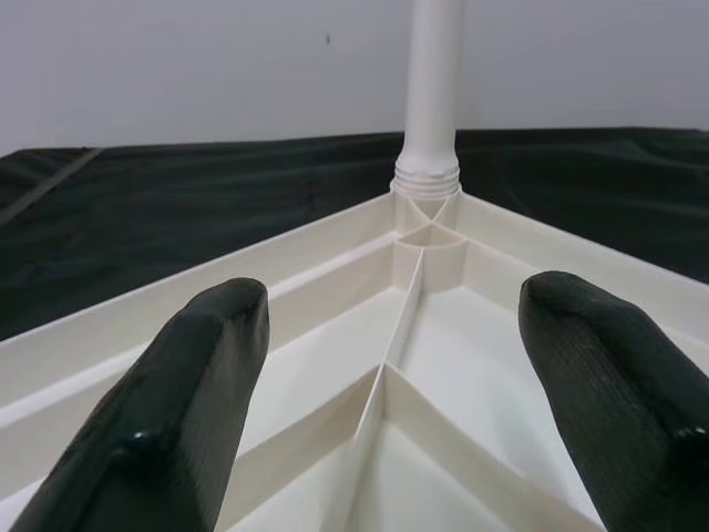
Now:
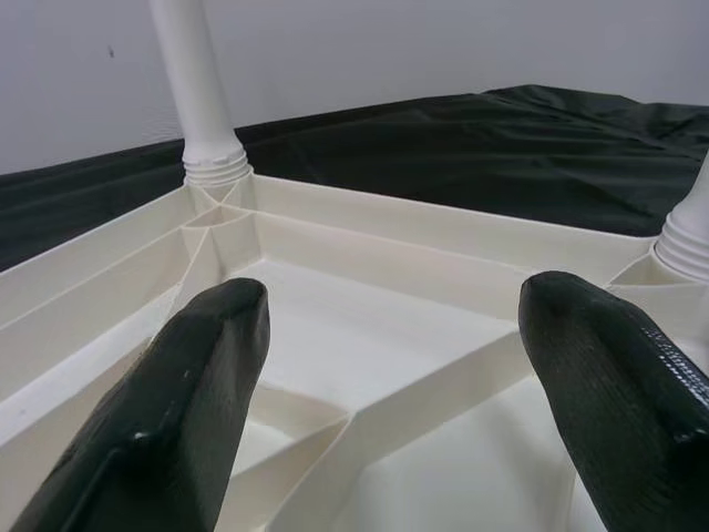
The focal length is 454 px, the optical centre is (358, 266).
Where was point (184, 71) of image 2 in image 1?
[425, 77]
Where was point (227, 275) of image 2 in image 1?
[424, 300]
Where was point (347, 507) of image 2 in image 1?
out of view
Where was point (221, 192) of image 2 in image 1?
[430, 207]
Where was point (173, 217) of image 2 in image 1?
[376, 223]
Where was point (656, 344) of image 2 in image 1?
on the gripper
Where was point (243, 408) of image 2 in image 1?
on the gripper
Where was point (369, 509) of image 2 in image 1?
out of view
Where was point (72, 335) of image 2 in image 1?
[277, 331]
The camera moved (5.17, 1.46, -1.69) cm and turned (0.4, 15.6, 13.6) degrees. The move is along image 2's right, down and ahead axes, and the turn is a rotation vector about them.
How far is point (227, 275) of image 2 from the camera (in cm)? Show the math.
Match in image 1: (424, 300)
Lens distortion: small
Corrected for the turn = (424, 300) rotated by (-0.4, -15.6, -13.6) degrees = (307, 301)
Shift in x = 307 - 227 = 80 px
Pixels from centre = 307 - 358 = -51 px
Depth = (focal length * move right - pixels from centre * move ahead) / shift = (454 * 5.17 - (-51) * (-1.69)) / 80 = (2347.18 - 86.19) / 80 = 2260.99 / 80 = 28.3 cm
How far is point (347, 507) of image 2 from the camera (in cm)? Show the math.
Match in image 1: out of view, so can't triangulate
Depth: about 14.4 cm
